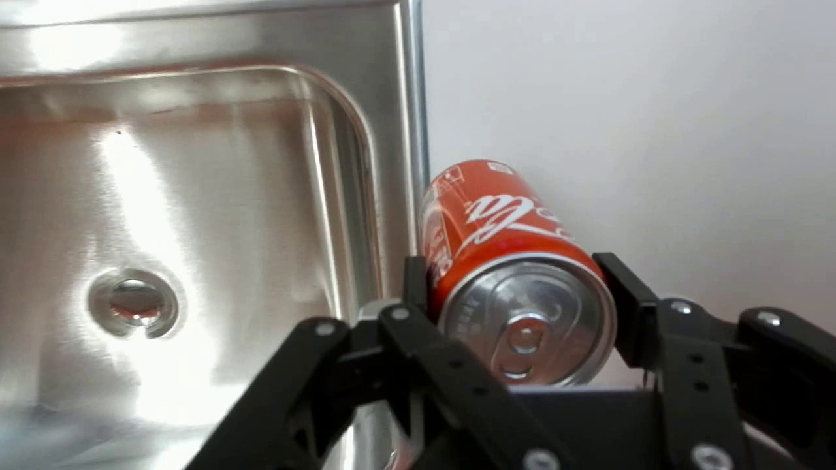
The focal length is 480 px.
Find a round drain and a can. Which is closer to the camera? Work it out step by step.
Round drain: at (132, 296), depth ≈ 38.6 cm
Can: at (520, 299), depth ≈ 13.8 cm
Depths: 13.8 < 38.6
Closer to the camera: can
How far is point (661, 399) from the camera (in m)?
0.09
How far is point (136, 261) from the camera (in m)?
0.38
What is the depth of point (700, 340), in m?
0.10
